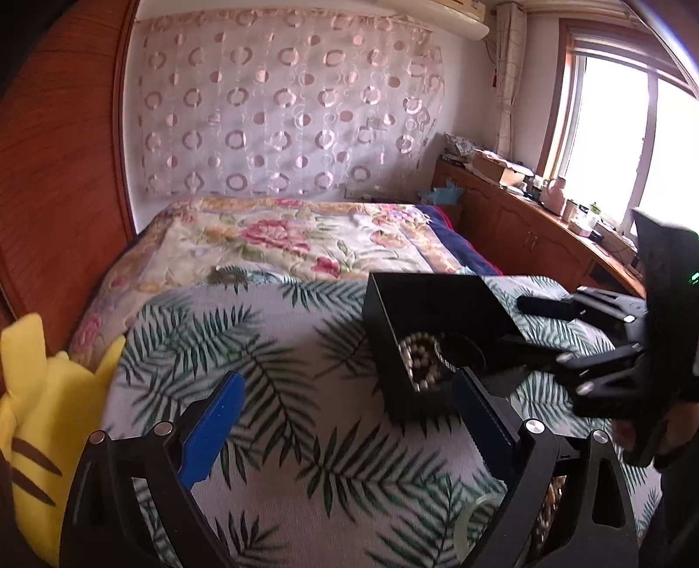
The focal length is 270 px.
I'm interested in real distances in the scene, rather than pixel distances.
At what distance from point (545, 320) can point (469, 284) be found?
6.96 inches

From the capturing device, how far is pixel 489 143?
5.600 feet

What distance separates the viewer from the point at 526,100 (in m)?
1.307

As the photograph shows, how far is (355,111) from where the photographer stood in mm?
1601

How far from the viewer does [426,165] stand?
78.39 inches

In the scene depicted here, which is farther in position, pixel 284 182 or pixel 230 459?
pixel 284 182

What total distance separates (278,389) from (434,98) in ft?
7.483

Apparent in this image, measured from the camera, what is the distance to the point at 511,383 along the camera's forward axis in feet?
0.617

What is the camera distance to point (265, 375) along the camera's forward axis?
0.213 meters

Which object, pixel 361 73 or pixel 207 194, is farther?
pixel 207 194

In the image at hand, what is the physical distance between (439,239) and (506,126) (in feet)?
4.543

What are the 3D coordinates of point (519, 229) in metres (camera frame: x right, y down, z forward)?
(1.023, -0.412, 1.345)

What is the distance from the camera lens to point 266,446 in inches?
6.53

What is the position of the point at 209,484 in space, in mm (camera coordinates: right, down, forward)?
(-96, 128, 133)

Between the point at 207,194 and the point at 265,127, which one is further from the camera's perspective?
the point at 207,194

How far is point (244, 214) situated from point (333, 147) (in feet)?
3.391

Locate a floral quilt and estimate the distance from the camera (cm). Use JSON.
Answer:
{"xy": [280, 245], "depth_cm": 92.9}

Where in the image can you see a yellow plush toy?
(39, 420)

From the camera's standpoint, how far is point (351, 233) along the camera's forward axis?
43.14 inches
